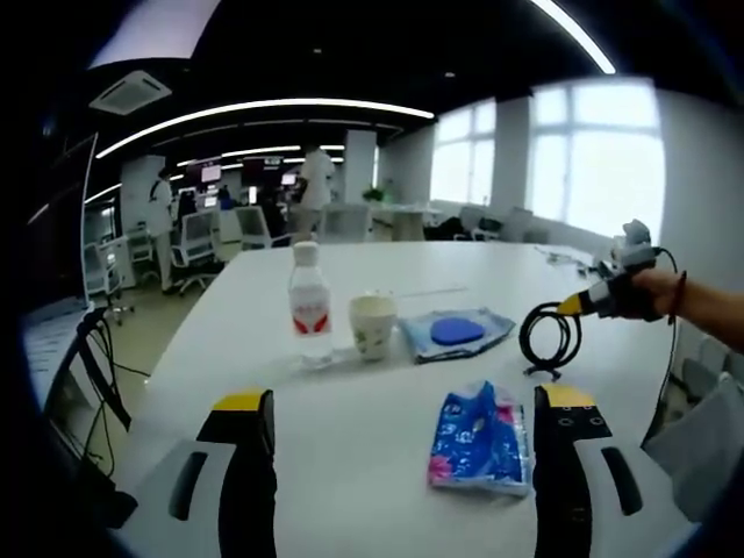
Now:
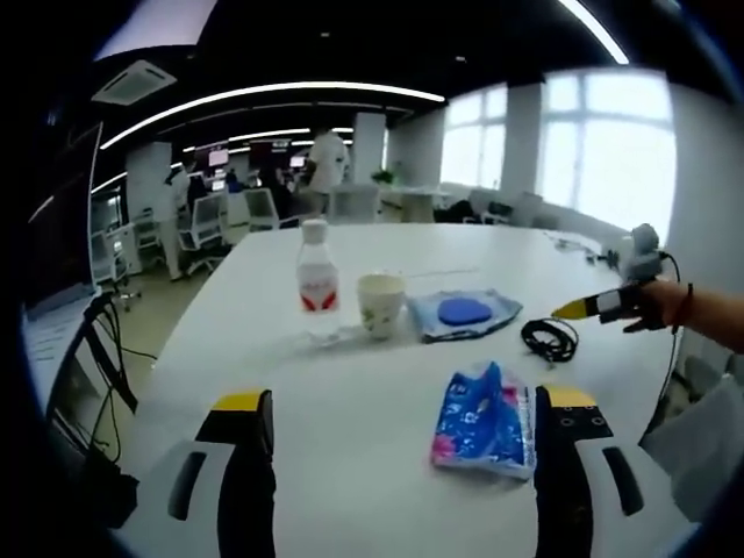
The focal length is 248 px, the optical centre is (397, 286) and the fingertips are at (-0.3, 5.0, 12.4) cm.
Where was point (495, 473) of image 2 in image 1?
[493, 492]
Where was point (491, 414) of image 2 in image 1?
[486, 433]
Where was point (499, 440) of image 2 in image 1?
[495, 459]
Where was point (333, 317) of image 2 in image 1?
[325, 340]
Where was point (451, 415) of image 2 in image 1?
[446, 435]
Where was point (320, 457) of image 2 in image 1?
[317, 479]
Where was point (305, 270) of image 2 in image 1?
[297, 293]
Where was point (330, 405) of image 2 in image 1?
[325, 427]
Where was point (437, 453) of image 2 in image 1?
[434, 474]
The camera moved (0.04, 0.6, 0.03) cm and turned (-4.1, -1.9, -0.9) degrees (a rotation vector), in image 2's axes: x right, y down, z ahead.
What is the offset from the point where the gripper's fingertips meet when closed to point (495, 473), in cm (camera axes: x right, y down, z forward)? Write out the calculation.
Same point in image 1: (493, 492)
Lens distortion: too large to triangulate
Depth by eye: about 17.5 cm
Right of the camera: about 9.5 cm
Down from the camera: about 18.1 cm
From the fingertips = (right, down, depth) - fingertips = (9.5, 18.1, 17.5) - (-0.3, 5.0, 12.4) = (9.8, 13.1, 5.1) cm
Is that point where the fingertips would close? no
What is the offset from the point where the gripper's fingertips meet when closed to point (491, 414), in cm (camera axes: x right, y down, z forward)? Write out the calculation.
Same point in image 1: (486, 433)
Lens distortion: too large to triangulate
Depth by eye: about 22.8 cm
Right of the camera: about 10.1 cm
Down from the camera: about 13.8 cm
From the fingertips = (right, down, depth) - fingertips = (10.1, 13.8, 22.8) - (-0.3, 5.0, 12.4) = (10.4, 8.8, 10.4) cm
Is that point where the fingertips would close? no
